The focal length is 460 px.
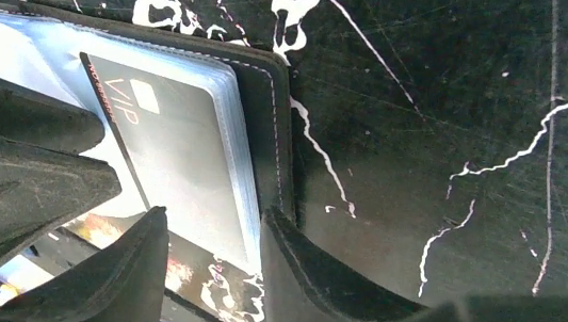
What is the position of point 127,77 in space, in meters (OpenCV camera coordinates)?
(-0.047, -0.025, 0.134)

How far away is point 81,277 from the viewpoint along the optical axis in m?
0.08

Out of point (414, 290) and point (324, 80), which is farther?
point (414, 290)

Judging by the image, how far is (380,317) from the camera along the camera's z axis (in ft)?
0.22

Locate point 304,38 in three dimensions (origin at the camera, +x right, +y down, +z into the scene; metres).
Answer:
(0.004, -0.029, 0.110)

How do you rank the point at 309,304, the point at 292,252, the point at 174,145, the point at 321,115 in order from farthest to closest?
the point at 174,145
the point at 321,115
the point at 292,252
the point at 309,304

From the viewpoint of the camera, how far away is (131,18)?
132 mm

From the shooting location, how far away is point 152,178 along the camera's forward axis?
0.17m

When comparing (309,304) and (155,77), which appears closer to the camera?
(309,304)

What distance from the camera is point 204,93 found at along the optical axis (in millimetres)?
122

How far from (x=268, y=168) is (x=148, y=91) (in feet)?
0.14

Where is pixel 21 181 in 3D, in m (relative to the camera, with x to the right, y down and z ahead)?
(-0.081, 0.007, 0.133)

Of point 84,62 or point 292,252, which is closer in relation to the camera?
point 292,252

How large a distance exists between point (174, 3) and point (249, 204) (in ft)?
0.22

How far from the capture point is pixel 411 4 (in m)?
0.09

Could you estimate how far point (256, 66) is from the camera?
117mm

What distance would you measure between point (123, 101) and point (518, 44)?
109 mm

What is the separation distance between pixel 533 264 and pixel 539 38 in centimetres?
6.5

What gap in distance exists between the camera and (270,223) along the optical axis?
12.7 cm

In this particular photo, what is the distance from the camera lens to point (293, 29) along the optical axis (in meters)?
0.11

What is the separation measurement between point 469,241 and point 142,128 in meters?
0.10

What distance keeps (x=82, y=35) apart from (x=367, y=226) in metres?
0.11

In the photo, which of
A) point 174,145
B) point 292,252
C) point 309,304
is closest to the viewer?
point 309,304
